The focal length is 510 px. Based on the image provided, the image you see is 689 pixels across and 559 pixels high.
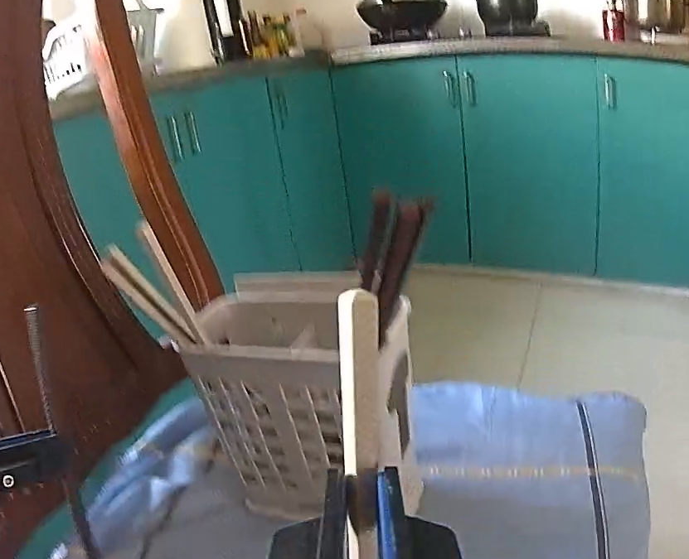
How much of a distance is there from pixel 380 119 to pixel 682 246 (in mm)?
1051

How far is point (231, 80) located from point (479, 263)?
996 mm

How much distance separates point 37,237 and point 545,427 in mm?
436

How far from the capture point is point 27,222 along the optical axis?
0.336 metres

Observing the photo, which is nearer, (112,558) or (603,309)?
(112,558)

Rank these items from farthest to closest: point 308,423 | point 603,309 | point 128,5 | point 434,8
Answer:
point 434,8
point 603,309
point 128,5
point 308,423

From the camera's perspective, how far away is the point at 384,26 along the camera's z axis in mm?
1640

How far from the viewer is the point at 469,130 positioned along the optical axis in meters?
1.512

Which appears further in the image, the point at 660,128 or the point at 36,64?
the point at 660,128

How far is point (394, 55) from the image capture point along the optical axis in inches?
59.14

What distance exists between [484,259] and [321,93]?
765 millimetres

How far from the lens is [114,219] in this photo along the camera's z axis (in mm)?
895

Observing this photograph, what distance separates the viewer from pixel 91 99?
82.0 centimetres

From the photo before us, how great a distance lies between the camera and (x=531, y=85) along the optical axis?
137.4 cm

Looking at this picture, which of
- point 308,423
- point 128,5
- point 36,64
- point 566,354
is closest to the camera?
point 308,423

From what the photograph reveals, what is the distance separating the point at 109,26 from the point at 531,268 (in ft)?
4.872

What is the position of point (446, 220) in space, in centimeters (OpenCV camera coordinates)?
(33.6, -20.0, 167.1)

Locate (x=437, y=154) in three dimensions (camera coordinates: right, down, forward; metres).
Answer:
(0.291, -0.406, 1.586)

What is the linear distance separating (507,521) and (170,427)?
1.008 feet

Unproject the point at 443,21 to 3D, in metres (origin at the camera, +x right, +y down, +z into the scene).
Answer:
(0.365, -1.013, 1.777)

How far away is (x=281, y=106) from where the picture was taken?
1.380 m

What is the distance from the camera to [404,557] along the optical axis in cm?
8.2

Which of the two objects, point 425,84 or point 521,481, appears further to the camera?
point 425,84
